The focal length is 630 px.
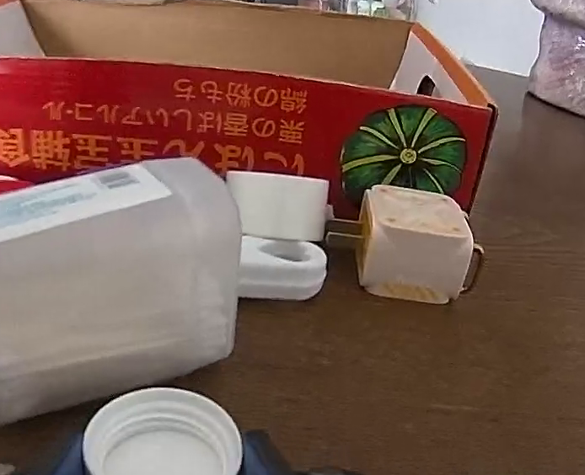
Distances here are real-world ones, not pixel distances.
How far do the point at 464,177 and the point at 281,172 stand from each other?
87 mm

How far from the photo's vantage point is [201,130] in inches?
11.26

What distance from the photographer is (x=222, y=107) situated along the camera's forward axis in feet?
0.920

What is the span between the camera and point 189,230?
17.0 cm

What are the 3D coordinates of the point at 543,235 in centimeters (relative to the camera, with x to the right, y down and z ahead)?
(14.4, -0.4, 33.8)

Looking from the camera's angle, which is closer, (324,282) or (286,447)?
(286,447)

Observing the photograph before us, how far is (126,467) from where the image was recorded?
0.127m

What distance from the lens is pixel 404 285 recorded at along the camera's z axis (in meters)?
0.255

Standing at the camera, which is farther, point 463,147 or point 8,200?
point 463,147

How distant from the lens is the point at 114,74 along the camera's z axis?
0.273 metres

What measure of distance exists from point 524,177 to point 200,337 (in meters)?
0.304

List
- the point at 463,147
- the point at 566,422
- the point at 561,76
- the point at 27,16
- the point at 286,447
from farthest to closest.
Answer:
the point at 561,76 > the point at 27,16 > the point at 463,147 > the point at 566,422 > the point at 286,447

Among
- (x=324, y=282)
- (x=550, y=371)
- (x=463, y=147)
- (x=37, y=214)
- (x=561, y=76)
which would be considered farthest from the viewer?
(x=561, y=76)

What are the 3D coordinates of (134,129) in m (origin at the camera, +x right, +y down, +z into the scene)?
(-0.073, -0.052, 0.287)

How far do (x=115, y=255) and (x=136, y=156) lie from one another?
145 mm

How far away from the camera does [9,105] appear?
0.280 m

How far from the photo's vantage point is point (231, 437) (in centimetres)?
13.3

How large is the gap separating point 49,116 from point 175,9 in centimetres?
22.8

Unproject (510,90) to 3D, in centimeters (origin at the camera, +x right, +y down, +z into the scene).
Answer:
(24.2, -16.1, 64.6)

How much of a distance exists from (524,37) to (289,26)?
95.9 centimetres

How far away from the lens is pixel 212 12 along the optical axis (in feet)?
1.556

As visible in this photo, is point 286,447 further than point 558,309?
No
